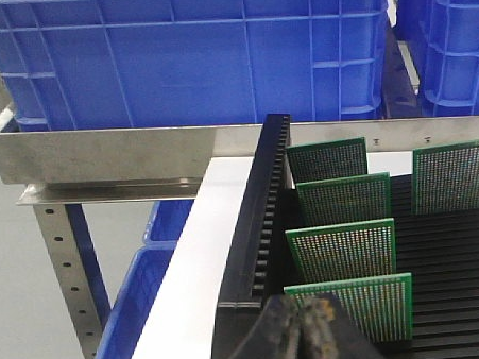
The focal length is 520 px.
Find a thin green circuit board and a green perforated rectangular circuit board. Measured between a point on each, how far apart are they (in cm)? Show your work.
Thin green circuit board: pixel (346, 199), depth ≈ 34.8 cm
Green perforated rectangular circuit board: pixel (346, 250), depth ≈ 30.0 cm
Gap across the image ≈ 3.1 cm
Depth gap = 34.8 - 30.0 = 4.8 cm
Straight-line distance = √(gap across the image² + depth gap²) = √(3.1² + 4.8²) = 5.7 cm
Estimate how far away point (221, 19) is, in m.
0.51
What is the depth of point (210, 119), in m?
0.58
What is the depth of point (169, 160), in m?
0.60
